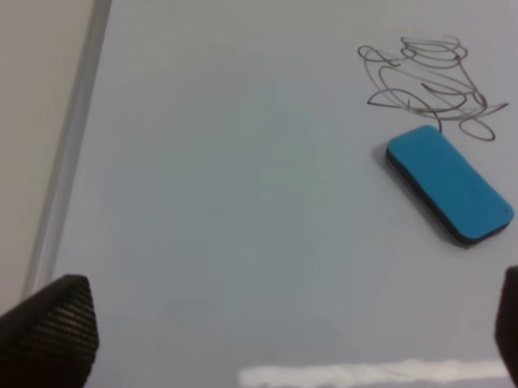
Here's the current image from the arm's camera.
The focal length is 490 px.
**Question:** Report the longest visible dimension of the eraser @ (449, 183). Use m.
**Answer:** The longest side of the eraser @ (449, 183) is approximately 0.11 meters.

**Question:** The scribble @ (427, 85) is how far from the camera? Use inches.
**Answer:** The distance from the camera to the scribble @ (427, 85) is 18 inches.

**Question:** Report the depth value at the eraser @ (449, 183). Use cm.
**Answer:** The z-distance from the camera to the eraser @ (449, 183) is 38 centimeters.

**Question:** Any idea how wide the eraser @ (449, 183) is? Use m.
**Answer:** From the image, the width of the eraser @ (449, 183) is estimated at 0.05 meters.

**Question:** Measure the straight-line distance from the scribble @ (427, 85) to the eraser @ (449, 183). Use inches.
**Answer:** The estimated distance from the eraser @ (449, 183) to the scribble @ (427, 85) is 5 inches.

